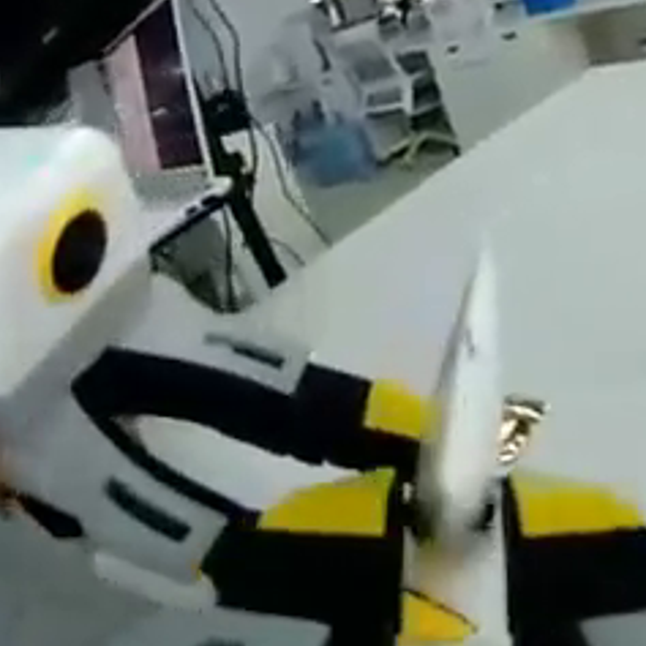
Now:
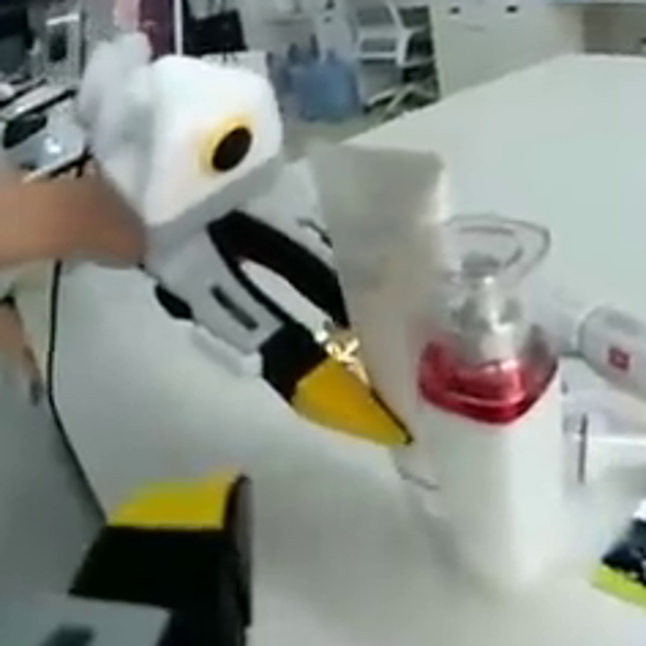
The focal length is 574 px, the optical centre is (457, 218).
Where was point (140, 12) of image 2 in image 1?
[148, 101]
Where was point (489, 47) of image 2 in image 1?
[495, 79]
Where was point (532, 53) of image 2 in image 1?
[543, 76]
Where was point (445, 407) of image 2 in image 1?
out of view
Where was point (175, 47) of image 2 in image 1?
[195, 133]
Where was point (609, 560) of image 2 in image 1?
out of view
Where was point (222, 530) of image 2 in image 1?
on the gripper
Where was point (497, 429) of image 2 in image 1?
out of view
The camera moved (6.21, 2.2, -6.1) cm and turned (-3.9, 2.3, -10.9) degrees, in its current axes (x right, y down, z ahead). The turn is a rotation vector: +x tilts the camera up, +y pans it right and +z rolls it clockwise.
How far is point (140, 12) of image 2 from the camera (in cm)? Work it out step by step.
In image 1: (148, 101)
Lens distortion: too large to triangulate
Depth by eye ≈ 72.5 cm
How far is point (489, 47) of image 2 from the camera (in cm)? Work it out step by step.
In image 1: (495, 79)
Lens distortion: small
With the camera's turn undone = (495, 79) rotated by (3.9, -2.3, 10.9) degrees = (502, 45)
Parallax in x = 502 - 489 = 13 px
Pixels from centre = 502 - 457 = 45 px
Depth = (focal length · move right - pixels from centre · move ahead) / parallax = (574 · 6.21 - 45 · (-6.1)) / 13 = (3564.54 - (-274.5)) / 13 = 3839.04 / 13 = 295.3 cm
